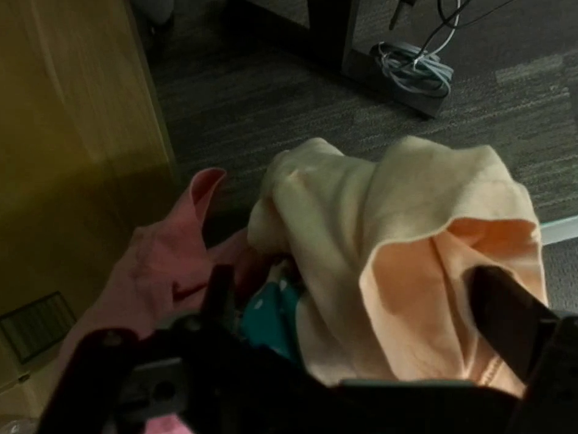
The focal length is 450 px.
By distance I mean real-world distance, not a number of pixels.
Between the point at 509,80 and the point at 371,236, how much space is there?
1282 millimetres

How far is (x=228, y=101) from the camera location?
4.343 ft

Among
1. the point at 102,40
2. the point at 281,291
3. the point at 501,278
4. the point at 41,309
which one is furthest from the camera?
the point at 102,40

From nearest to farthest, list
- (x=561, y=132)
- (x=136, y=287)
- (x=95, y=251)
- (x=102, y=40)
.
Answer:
(x=136, y=287)
(x=95, y=251)
(x=102, y=40)
(x=561, y=132)

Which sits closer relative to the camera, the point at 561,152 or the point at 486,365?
the point at 486,365

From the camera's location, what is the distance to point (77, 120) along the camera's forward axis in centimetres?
55.8

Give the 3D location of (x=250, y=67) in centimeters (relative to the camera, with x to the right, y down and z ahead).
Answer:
(-11.4, -43.6, 130.3)

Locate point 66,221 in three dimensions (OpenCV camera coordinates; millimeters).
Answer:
(-224, 5, 440)

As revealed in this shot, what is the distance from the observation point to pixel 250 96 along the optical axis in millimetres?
1315

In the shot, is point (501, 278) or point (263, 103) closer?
point (501, 278)

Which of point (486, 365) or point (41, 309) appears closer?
point (486, 365)

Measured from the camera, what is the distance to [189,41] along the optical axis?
1.311m

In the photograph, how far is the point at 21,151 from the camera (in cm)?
42.6

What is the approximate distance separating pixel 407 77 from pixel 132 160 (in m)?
0.471

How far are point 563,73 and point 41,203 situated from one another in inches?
52.17

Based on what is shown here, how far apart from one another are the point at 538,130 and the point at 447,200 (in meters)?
1.297

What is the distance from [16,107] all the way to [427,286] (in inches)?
18.19

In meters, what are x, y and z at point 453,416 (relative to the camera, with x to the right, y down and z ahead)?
(0.032, 0.039, 0.088)

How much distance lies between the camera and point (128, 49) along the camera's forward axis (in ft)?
1.786

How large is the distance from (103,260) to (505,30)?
1217 millimetres

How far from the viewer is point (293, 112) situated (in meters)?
1.309

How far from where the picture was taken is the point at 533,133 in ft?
4.154

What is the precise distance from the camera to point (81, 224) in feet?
1.516
